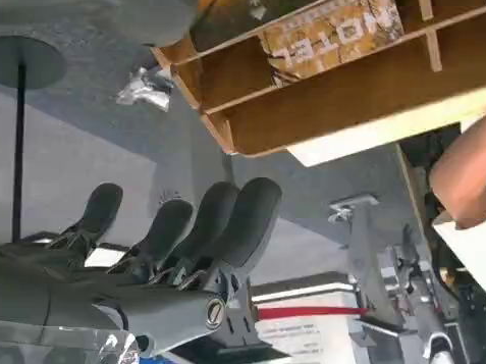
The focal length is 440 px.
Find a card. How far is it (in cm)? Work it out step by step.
Location: (346, 28)
Edge pixels: (268, 58), (396, 9)
Span in the image = √((396 − 268)² + (58 − 9)²) = 137 px
Actual span ≈ 5.2 cm
Depth = focal length × actual span / span in the image = 440 × 5.2 / 137 = 16.7 cm
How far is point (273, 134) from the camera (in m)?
0.22
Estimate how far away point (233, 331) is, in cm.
126.4
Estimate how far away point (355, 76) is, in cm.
20.5
